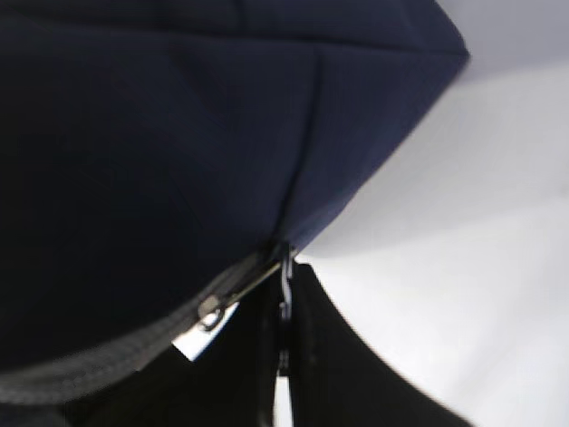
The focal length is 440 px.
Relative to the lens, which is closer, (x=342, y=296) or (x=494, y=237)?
(x=494, y=237)

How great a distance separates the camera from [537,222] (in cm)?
17.4

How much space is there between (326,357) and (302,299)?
0.83 inches

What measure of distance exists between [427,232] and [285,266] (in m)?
0.104

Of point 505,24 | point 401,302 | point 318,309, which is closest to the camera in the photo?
point 318,309

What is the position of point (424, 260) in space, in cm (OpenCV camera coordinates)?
(6.3, 2.1, 20.1)

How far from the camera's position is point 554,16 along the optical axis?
0.159m

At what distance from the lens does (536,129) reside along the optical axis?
16.9 cm

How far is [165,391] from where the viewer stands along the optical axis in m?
0.067

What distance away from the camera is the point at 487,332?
0.192 metres

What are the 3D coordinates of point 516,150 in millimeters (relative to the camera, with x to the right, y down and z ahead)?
(91, -25, 173)

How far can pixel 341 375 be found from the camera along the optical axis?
0.071 m

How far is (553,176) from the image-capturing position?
16.9 centimetres

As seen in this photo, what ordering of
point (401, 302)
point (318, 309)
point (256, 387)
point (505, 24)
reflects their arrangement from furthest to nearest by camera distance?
point (401, 302), point (505, 24), point (318, 309), point (256, 387)

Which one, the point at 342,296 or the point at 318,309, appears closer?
the point at 318,309

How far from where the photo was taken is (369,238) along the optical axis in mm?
213

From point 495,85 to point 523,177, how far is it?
0.037 m

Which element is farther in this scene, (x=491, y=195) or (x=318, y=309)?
(x=491, y=195)

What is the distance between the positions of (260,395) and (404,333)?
0.162 meters

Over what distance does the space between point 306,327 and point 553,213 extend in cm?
13.2

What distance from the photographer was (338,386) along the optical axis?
0.221 feet

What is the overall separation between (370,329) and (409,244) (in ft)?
0.161

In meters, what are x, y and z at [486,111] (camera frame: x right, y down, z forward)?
(0.080, -0.041, 0.177)
